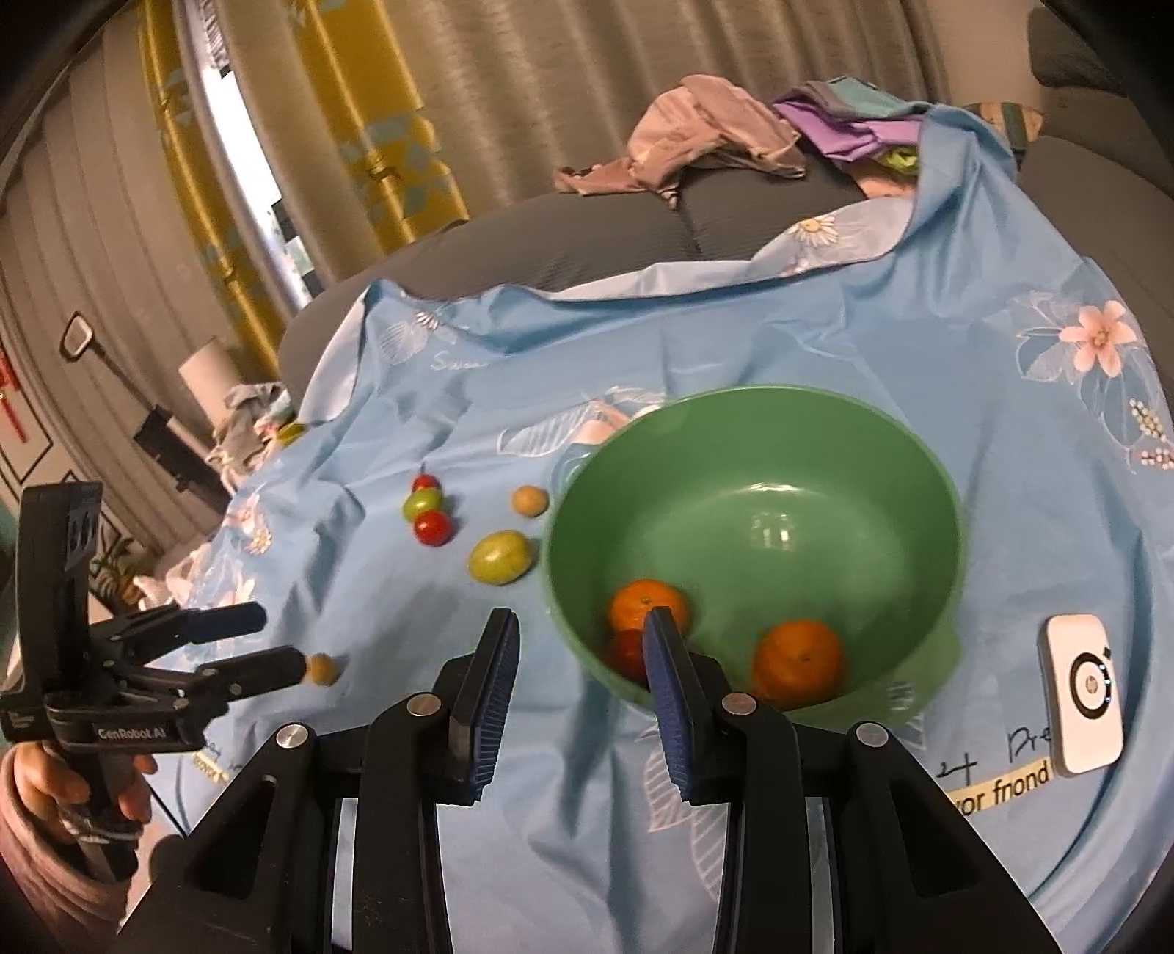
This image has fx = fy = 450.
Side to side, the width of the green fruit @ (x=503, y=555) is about 4.8cm.
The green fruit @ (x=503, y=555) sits 30.1cm from the camera.
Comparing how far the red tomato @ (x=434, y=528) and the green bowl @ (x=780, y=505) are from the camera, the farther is the red tomato.
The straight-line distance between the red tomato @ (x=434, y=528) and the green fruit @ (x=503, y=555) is 9.1cm.
